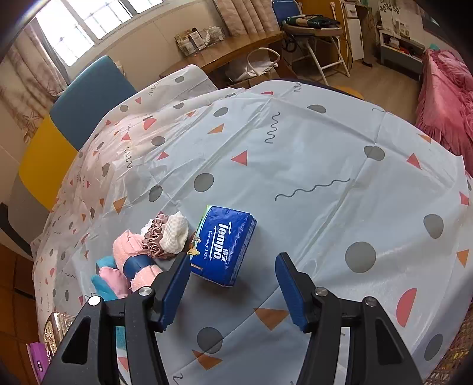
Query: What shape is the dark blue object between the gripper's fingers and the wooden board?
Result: A rounded rectangular block
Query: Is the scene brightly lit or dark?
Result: The scene is brightly lit, with soft, even light over most of the pale surface.
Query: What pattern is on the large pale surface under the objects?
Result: It has scattered dots and small triangles in colours such as red and dark grey.
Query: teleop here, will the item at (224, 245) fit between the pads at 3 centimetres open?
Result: No.
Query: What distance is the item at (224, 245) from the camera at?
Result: Approximately 16.6 centimetres.
